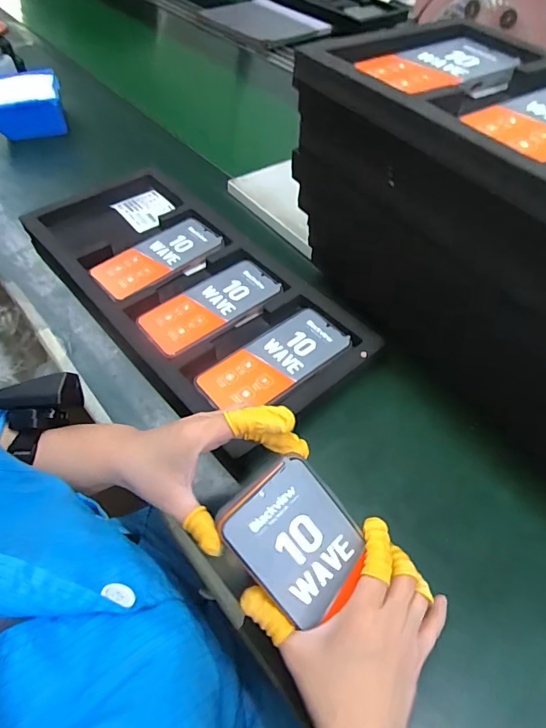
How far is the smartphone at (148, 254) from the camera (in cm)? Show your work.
Opposite edges: (101, 287), (210, 230)
True size across the line of sight: about 16.7 cm
Apparent size = sqrt((210 - 101)^2 + (287 - 230)^2) = 123 px
Focal length: about 440 px
Depth = focal length * true size / apparent size = 440 * 16.7 / 123 = 59.7 cm
